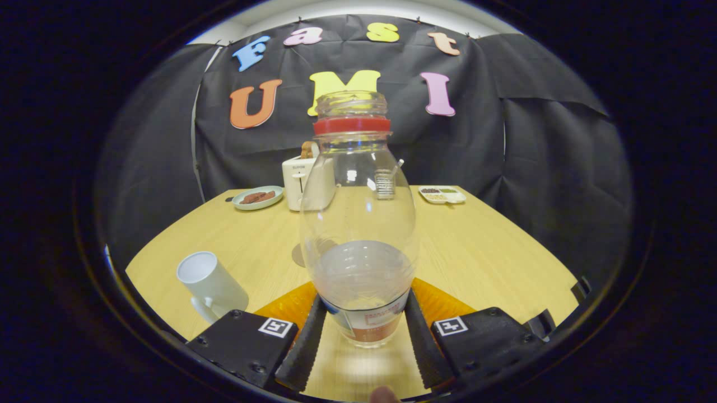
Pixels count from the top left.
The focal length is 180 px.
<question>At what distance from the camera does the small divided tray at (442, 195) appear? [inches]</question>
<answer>22.0 in</answer>
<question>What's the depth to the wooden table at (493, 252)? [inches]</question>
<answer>11.9 in</answer>
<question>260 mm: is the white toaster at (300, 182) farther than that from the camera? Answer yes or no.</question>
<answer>yes</answer>
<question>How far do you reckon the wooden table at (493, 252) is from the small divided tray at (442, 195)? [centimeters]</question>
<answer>29.8 cm</answer>
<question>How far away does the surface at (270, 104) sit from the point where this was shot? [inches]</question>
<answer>27.8 in</answer>
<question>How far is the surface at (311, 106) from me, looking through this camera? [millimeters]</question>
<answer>713 mm</answer>
